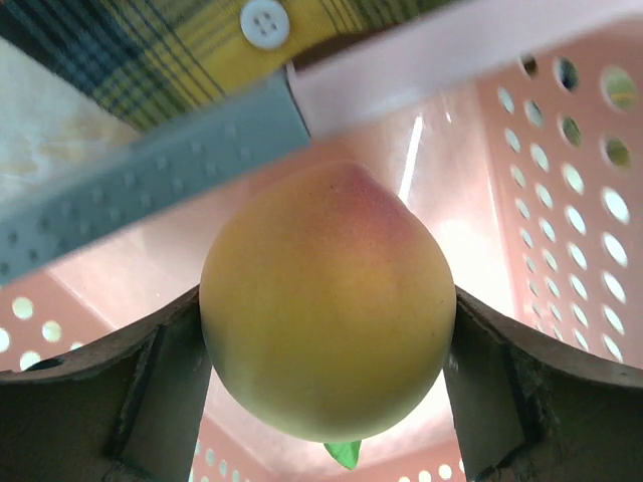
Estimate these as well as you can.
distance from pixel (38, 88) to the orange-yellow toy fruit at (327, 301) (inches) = 4.8
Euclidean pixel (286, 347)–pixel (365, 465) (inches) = 9.5
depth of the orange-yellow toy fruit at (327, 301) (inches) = 3.7
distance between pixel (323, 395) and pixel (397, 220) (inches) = 1.9
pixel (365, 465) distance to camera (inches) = 11.3
